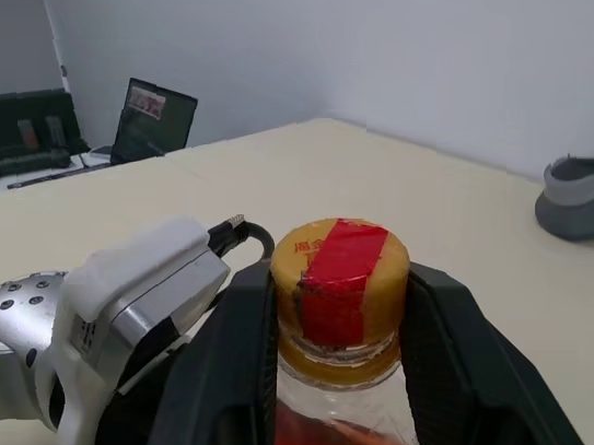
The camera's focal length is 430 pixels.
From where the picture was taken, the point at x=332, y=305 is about 3 in away.
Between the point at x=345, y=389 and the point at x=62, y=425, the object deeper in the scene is the point at x=62, y=425.
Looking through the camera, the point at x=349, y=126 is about 31 in away.
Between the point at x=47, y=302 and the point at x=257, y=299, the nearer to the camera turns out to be the point at x=257, y=299.
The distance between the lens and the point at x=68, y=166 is 39 in.
